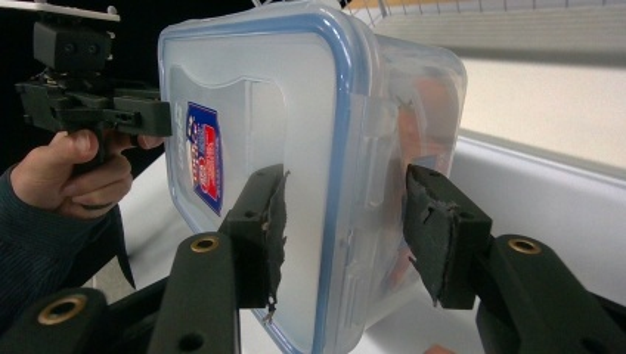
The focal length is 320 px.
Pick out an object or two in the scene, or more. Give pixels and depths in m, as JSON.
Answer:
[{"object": "box", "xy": [281, 89], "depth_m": 0.102}]

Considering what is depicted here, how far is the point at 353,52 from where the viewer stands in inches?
3.04

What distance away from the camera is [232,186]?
17.3 cm

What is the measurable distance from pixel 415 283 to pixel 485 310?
87 millimetres

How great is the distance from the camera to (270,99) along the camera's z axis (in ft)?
0.371

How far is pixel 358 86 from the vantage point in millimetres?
78

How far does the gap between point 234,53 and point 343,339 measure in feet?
0.407

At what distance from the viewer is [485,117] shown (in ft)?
0.806

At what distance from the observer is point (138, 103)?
0.673ft

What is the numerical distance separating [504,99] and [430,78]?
0.547 feet

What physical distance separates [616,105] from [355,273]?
21.9 centimetres

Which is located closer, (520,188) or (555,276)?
(555,276)

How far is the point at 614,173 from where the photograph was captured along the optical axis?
18.0 cm

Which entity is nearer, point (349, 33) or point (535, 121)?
point (349, 33)

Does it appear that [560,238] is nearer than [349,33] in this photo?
No

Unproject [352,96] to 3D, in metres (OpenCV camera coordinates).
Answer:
(0.010, -0.020, 0.079)

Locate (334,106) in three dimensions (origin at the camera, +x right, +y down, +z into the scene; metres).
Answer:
(0.006, -0.018, 0.083)

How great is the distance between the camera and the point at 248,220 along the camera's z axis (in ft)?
0.234
